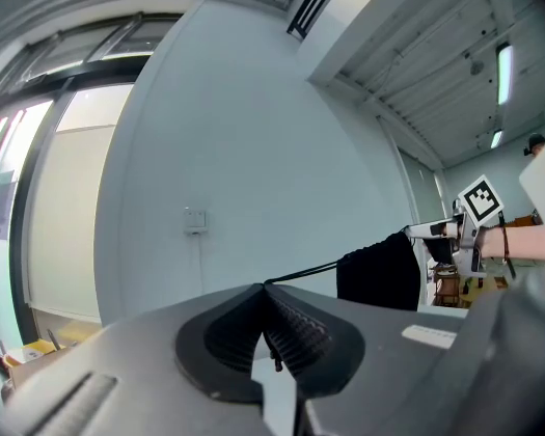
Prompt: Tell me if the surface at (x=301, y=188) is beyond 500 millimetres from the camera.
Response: Yep

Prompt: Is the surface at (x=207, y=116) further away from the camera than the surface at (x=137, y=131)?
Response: Yep

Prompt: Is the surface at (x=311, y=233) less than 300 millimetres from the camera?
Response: Nope

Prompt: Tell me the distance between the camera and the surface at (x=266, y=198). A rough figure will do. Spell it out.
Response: Six hundred sixty-seven millimetres

